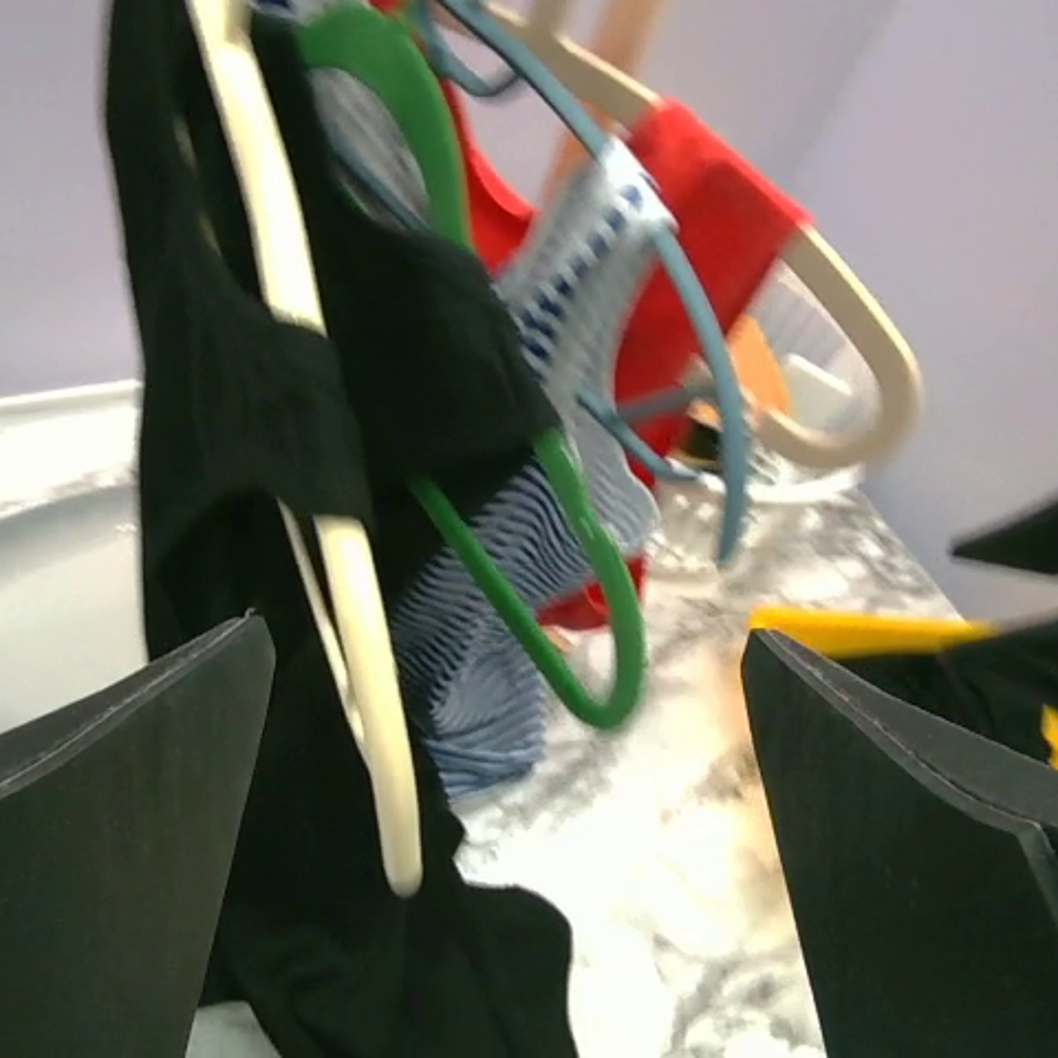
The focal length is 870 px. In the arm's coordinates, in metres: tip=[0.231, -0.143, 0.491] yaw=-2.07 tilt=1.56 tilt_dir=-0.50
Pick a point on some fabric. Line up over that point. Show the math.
Fabric: at (366, 968)
Going straight down, the gripper lands at: (417, 822)
Error right in the picture ≈ 0.023 m, after correcting for the viewing angle (in raw pixels, the point is left of the landing spot)
Error up in the picture ≈ 0.038 m, after correcting for the viewing angle (in raw pixels, the point is below the landing spot)
Picture right, in the arm's axes = (cos(yaw), sin(yaw)) = (cos(-2.07), sin(-2.07)) = (-0.479, -0.878)
Picture up, in the arm's axes = (-sin(yaw), cos(yaw)) = (0.878, -0.479)
Move = error right · picture right + error up · picture up = 0.023 · (-0.479, -0.878) + 0.038 · (0.878, -0.479) = (0.022, -0.038) m
Goal = tip + move = (0.231, -0.143) + (0.022, -0.038) = (0.253, -0.181) m
Length of the move = √(0.022² + (-0.038)²) = 0.044 m
Lined up before moving (within 0.02 m)? 0.044 ≥ 0.02, so no
